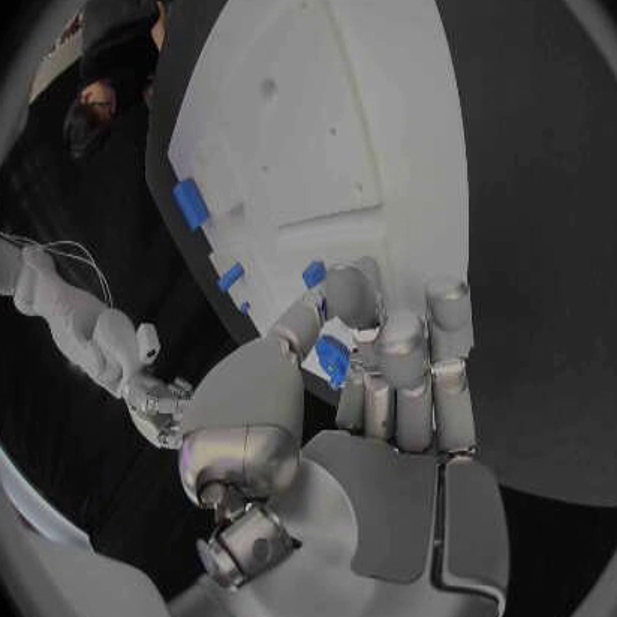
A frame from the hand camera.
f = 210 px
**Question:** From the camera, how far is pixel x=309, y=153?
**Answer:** 4.7 in

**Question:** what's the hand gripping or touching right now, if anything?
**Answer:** Looks like a small blue piece

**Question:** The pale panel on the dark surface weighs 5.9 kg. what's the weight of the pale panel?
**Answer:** 5.9 kg

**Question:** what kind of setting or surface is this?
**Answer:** A pale panel sits on a dark grey surface, with black floor or fabric around it.

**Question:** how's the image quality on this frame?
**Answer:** Somewhat soft, with dark rounded corners

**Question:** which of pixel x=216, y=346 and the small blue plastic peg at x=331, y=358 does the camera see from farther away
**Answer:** Pixel x=216, y=346

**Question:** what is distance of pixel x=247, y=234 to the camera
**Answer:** 9.3 in

